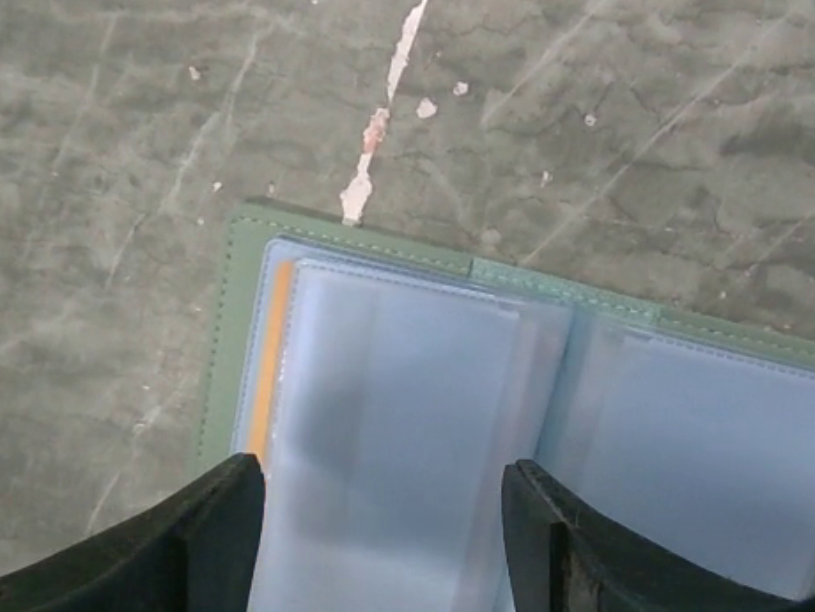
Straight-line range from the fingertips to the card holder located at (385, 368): 3 centimetres.
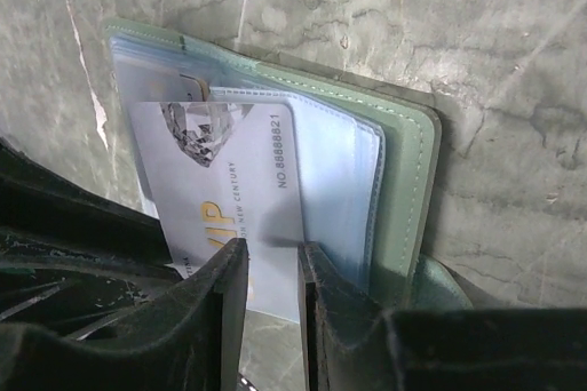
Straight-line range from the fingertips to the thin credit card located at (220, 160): 3 centimetres.
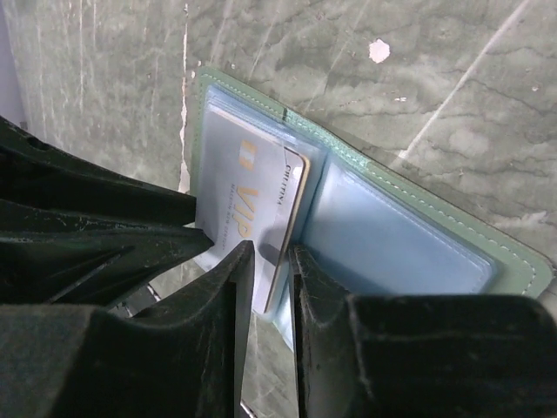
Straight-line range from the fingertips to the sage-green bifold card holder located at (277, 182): 3 centimetres.
